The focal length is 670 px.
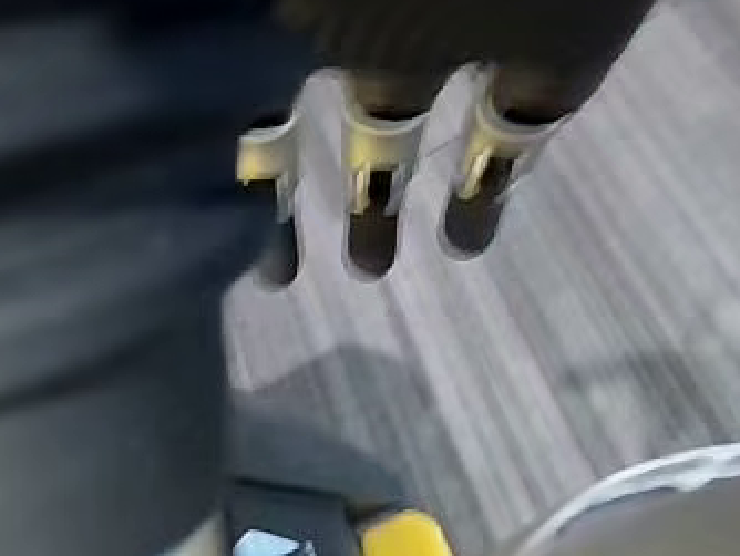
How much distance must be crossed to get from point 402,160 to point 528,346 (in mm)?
459

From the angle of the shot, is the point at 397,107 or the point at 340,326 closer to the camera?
the point at 397,107

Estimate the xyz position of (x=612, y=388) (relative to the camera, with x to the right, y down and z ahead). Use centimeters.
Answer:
(18.8, 8.7, 53.9)

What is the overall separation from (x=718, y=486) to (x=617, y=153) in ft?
1.644

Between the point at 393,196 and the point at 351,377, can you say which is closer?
the point at 393,196

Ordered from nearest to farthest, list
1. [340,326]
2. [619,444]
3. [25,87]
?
[25,87]
[619,444]
[340,326]

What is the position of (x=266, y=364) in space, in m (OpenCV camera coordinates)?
(-0.107, 0.089, 0.680)

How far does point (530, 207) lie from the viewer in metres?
0.617

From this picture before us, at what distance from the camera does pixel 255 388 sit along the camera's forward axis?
67.6 centimetres

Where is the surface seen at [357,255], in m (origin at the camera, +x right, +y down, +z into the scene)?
(-0.004, -0.006, 0.177)

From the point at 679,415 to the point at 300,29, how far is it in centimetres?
52.7

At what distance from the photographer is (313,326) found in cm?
67.0

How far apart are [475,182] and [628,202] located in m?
0.473

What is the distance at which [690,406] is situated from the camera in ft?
1.687

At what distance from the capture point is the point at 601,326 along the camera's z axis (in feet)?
1.829

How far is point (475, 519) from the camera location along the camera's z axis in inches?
21.56

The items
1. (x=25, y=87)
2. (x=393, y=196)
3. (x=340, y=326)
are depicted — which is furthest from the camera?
(x=340, y=326)

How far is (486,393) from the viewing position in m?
0.579

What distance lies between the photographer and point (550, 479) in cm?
53.5

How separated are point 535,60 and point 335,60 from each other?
0.082ft

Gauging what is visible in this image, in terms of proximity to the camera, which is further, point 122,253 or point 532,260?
point 532,260

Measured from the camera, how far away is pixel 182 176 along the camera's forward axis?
5.5 centimetres

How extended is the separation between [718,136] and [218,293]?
23.49 inches
